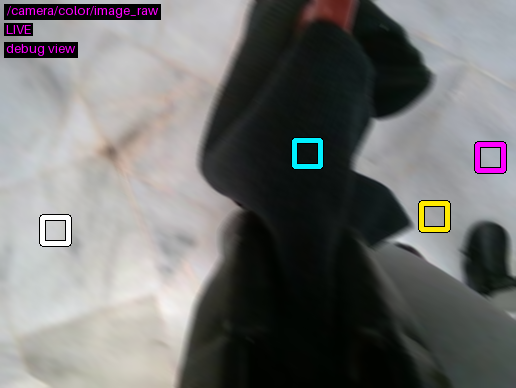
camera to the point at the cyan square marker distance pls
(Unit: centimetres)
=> 6.5 cm.
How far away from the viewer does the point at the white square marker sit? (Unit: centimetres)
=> 72.2 cm.
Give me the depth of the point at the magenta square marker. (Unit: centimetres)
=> 60.9 cm.
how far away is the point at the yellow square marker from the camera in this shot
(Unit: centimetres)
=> 62.2 cm.
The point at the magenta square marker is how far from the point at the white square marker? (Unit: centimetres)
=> 90.0 cm.
